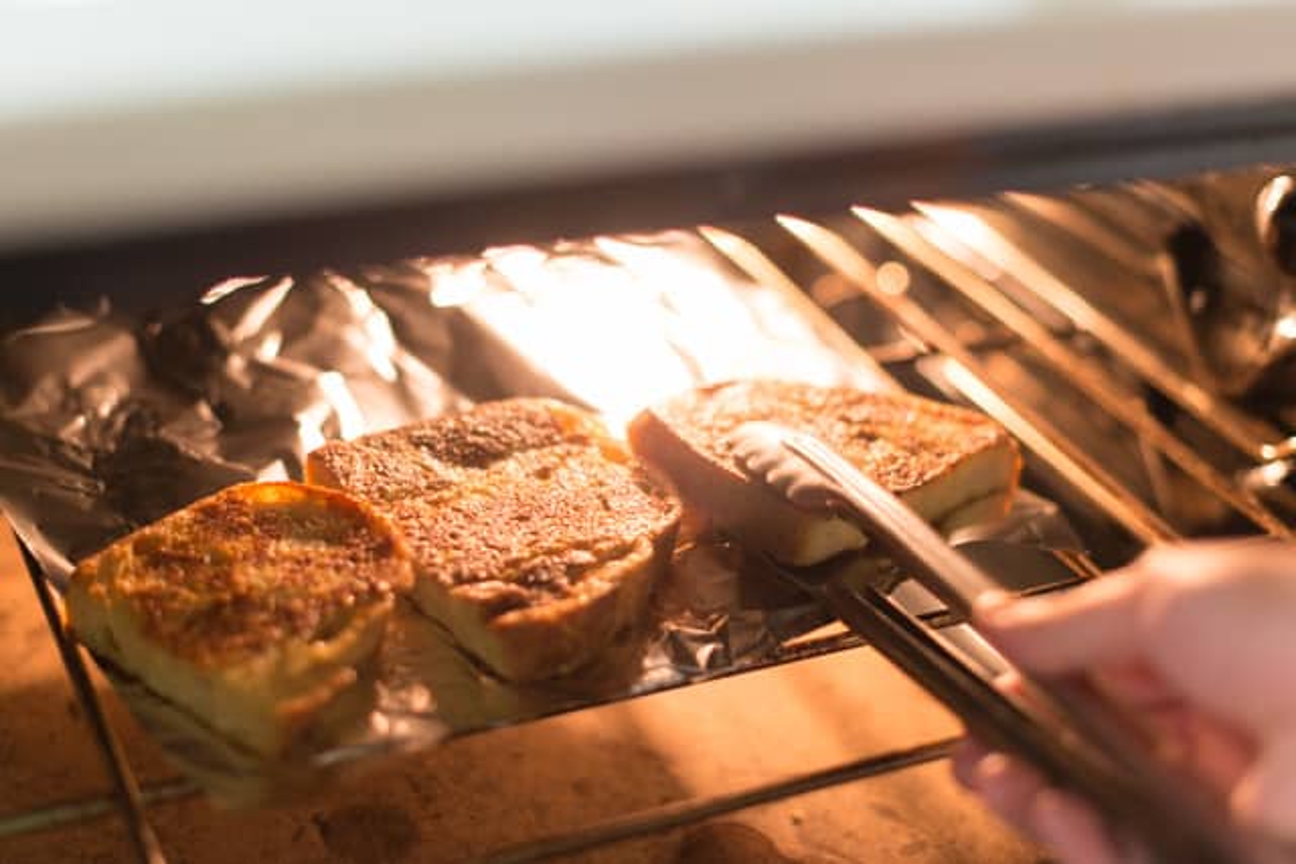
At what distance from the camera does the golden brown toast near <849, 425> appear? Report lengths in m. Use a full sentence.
The golden brown toast near <849, 425> lies at roughly 0.664 metres from the camera.
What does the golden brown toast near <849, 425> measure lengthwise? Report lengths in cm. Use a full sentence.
In real life, the golden brown toast near <849, 425> is about 11.0 centimetres long.
